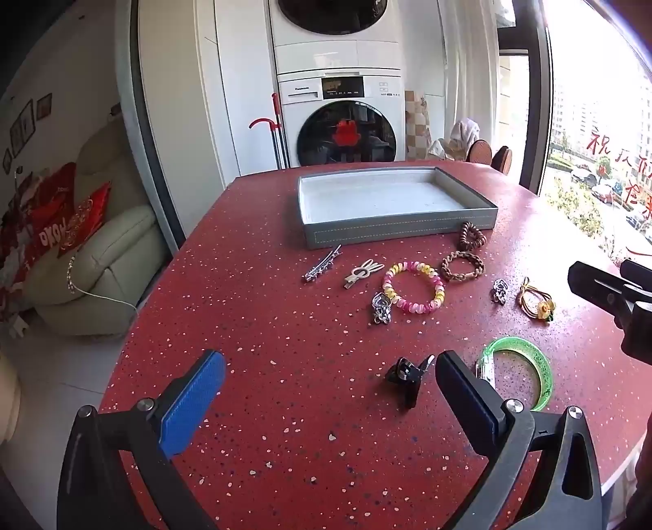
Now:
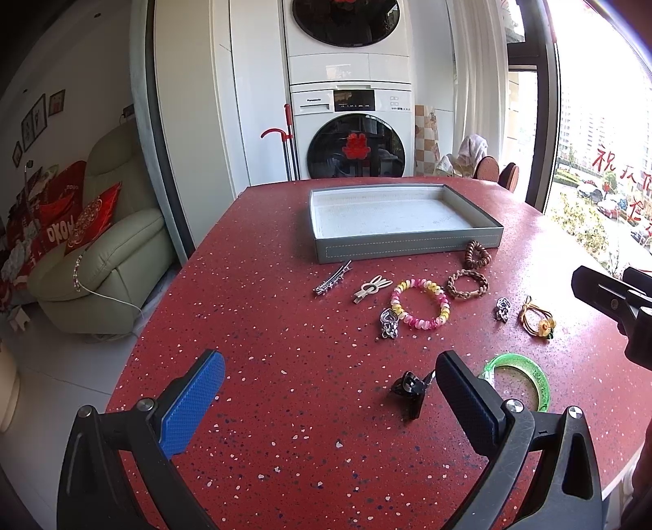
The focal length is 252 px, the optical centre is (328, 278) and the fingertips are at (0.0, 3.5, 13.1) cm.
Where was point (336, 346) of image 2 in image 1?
[327, 333]
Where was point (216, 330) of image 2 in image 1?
[204, 322]
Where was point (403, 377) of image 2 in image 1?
[397, 364]
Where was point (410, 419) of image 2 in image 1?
[407, 408]
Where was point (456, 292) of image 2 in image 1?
[451, 274]
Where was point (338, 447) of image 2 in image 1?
[331, 440]
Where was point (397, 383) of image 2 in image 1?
[391, 371]
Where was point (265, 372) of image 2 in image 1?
[254, 363]
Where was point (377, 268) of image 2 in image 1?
[368, 252]
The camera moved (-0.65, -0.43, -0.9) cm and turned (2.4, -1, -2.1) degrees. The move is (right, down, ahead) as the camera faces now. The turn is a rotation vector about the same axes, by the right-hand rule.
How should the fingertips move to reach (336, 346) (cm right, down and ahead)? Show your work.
Match in image 1: (327, 333)
Lens distortion: small
Without the rotation = (327, 333) rotated by (-2.4, 1, 2.1) degrees = (329, 344)
Shift in x = 329 − 336 = -7 px, too small to triangulate
Depth by eye ≈ 22.2 cm
Right of the camera = (x − centre x) × depth ÷ focal length = (336 − 328) × 22.2 ÷ 252 = 0.7 cm
Down from the camera = (y − centre y) × depth ÷ focal length = (346 − 278) × 22.2 ÷ 252 = 6.0 cm
From the fingertips = (right, down, depth) − fingertips = (0.7, 6.0, 22.2) − (0.0, 3.5, 13.1) = (0.7, 2.5, 9.1) cm
Would the fingertips close on that exact spot? no
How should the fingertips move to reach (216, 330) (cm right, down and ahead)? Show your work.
Match in image 1: (204, 322)
Lens distortion: too large to triangulate
Depth by eye ≈ 24.6 cm
Right of the camera ≈ -12.0 cm
Down from the camera ≈ 5.6 cm
From the fingertips = (right, down, depth) − fingertips = (-12.0, 5.6, 24.6) − (0.0, 3.5, 13.1) = (-12.0, 2.1, 11.5) cm
Would the fingertips close on that exact spot? no
